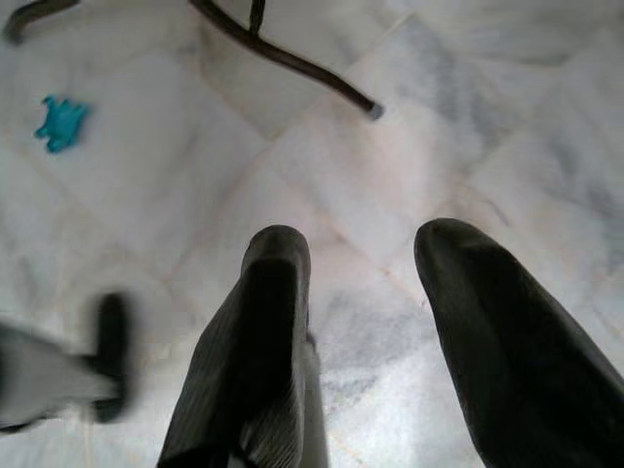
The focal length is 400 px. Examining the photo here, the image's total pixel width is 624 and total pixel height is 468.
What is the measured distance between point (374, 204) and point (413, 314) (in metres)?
0.188

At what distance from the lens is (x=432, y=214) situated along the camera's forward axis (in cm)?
64.4

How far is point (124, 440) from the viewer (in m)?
0.609

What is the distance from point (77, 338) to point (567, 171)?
0.861 m

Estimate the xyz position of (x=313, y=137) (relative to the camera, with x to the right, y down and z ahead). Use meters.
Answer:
(-0.002, -0.150, 0.647)

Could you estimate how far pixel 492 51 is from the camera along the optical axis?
2.349 ft

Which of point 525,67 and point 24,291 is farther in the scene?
point 525,67

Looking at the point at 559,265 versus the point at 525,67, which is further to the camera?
the point at 525,67

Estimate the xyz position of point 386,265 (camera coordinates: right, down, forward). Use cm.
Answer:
(11.6, 5.9, 63.7)

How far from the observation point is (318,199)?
642mm

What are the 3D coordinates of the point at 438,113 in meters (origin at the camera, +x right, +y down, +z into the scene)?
(0.207, -0.194, 0.659)

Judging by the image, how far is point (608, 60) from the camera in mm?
806

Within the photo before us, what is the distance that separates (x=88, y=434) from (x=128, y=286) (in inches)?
9.31

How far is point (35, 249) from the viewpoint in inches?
24.71

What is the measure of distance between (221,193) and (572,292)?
0.592m

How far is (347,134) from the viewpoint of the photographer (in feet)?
2.127

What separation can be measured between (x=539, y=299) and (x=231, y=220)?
1.953 ft

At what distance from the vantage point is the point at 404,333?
0.630 meters

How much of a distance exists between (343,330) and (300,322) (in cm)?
57.7

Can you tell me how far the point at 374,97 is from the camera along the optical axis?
0.654 meters
